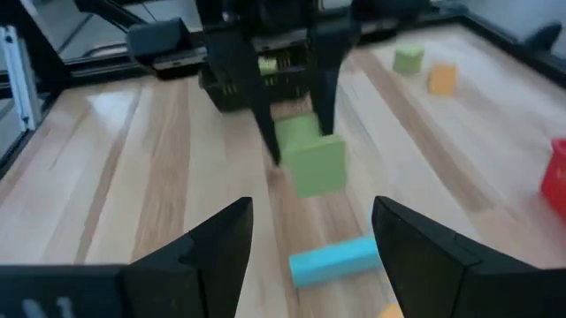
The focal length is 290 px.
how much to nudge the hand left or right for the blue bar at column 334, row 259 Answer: 2.4 cm right
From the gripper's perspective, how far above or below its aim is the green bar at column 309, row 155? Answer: 0.6 cm up
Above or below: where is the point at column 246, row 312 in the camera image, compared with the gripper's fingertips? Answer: Below
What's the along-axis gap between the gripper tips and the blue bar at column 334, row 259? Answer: ~7.5 cm
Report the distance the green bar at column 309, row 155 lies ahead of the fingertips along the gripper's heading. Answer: ~4.6 cm
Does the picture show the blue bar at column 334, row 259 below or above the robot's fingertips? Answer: Below
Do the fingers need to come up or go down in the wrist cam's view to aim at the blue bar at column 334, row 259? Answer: Down
